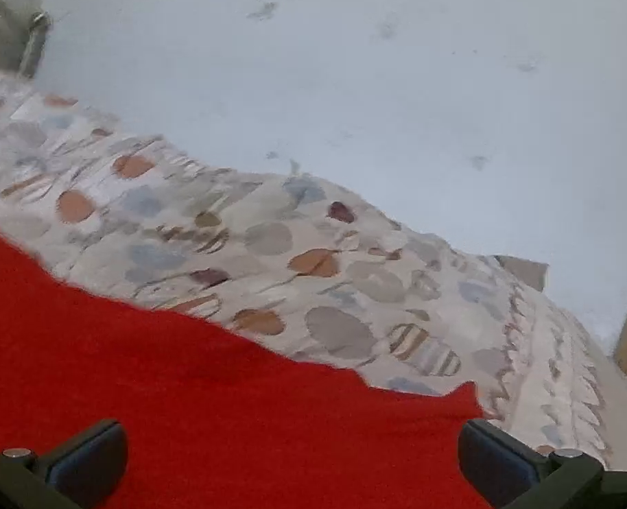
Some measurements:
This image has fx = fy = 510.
Q: Distance from camera to pixel 209,212: does it exceed 0.45 m? Write 1 for yes and 0 for no.
A: 1
Q: Distance from camera to pixel 432,68: does it exceed 0.8 m? Write 1 for yes and 0 for no.
A: 1
Q: Distance from camera to pixel 457,32: does it exceed 1 m? Write 1 for yes and 0 for no.
A: 1
Q: Distance from camera to pixel 25,234: does it exceed 1.1 m? Write 1 for yes and 0 for no.
A: 0
